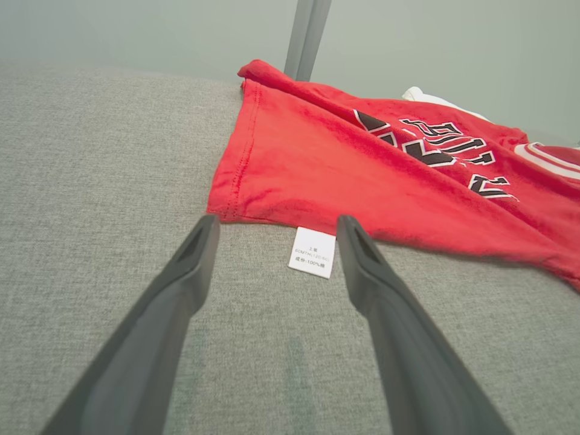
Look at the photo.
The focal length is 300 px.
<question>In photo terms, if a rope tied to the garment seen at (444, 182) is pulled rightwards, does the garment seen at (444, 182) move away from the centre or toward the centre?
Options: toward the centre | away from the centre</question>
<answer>away from the centre</answer>
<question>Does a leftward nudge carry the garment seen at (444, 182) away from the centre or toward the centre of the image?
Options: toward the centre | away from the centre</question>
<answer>toward the centre</answer>
